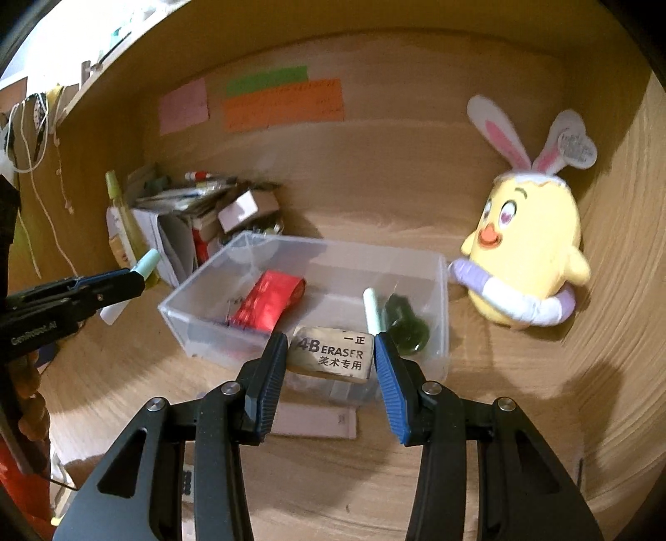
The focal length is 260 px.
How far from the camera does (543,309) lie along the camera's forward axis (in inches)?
6.83

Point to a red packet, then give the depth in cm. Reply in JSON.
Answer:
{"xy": [268, 303], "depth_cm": 29.9}

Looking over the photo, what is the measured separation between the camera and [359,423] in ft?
0.638

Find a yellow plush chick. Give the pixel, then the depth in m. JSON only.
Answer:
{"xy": [526, 258], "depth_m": 0.191}

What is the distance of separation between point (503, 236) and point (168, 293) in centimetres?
47.6

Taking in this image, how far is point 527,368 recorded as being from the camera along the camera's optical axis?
20.6cm

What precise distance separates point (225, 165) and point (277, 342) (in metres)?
0.411

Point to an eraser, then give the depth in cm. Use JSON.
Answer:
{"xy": [330, 354], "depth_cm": 11.7}

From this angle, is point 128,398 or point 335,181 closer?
point 128,398

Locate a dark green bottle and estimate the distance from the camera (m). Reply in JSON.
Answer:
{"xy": [406, 327], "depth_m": 0.217}

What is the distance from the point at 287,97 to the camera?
1.022ft

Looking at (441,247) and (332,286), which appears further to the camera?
(441,247)

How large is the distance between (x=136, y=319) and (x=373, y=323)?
35.5 cm

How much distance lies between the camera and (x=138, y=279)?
150 millimetres

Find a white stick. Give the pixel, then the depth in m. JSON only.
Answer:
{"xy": [370, 308], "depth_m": 0.290}

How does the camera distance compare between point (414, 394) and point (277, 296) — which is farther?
point (277, 296)

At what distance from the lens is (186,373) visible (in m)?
0.242

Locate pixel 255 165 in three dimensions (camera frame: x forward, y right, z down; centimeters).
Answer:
(39.2, -12.3, -18.5)

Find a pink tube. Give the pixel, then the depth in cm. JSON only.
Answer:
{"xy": [316, 420], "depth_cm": 19.8}

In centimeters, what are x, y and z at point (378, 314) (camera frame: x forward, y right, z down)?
(28.1, 5.6, 4.4)

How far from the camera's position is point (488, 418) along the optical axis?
2.42 inches

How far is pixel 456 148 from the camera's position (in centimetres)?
28.6

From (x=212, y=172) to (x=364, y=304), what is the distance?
36.6 cm
